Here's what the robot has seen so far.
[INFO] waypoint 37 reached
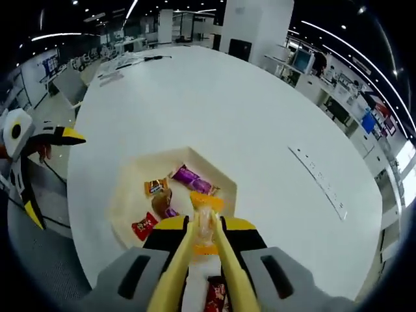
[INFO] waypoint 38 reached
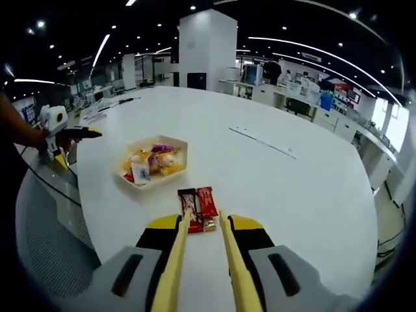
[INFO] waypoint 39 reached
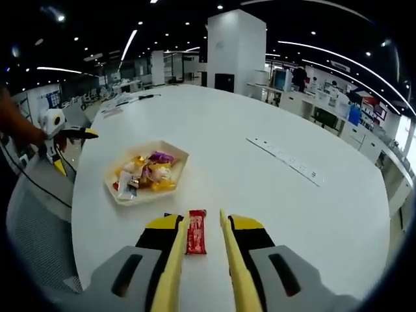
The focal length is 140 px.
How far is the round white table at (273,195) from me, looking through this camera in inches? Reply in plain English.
10.6 in from the camera.
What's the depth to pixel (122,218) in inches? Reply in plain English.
I'd estimate 8.4 in.
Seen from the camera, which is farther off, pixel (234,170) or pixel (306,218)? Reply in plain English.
Pixel (234,170) sits farther back.
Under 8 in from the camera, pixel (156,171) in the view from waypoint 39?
no
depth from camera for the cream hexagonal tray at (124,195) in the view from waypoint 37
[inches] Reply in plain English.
I'd estimate 8.0 in.
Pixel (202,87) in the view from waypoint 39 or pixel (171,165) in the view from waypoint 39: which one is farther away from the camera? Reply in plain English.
Pixel (202,87) in the view from waypoint 39.
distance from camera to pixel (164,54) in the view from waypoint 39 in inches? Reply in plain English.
Its depth is about 195.0 in.
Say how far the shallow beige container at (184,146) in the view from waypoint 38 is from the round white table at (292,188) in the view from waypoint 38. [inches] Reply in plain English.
Roughly 12.7 in in a straight line.
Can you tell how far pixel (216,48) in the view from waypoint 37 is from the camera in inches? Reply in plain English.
That's 104.5 in.
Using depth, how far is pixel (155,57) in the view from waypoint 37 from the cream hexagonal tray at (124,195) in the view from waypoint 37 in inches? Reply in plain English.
Approximately 39.5 in.
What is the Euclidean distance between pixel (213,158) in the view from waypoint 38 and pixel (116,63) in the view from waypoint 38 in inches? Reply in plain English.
I'd say 277.0 in.
